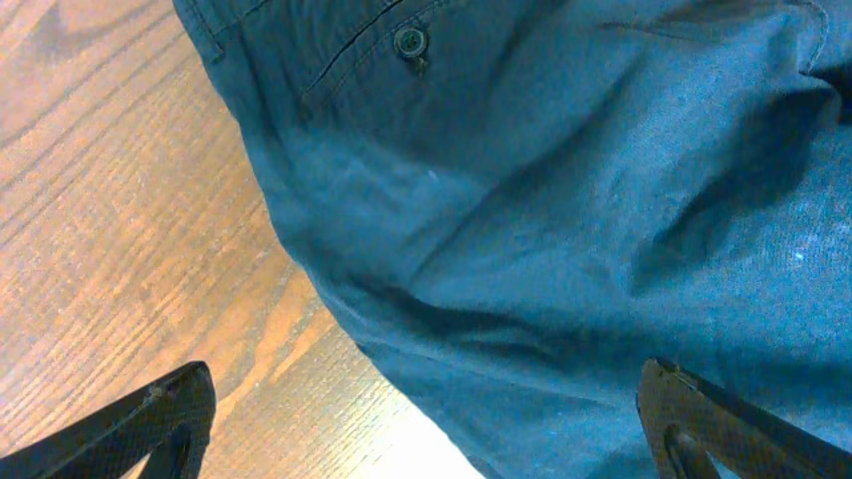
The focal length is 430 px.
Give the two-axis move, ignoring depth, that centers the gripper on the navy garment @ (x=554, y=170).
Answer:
right by 5.5 centimeters and up by 2.1 centimeters
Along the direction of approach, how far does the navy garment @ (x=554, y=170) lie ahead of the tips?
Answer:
about 10.6 centimeters
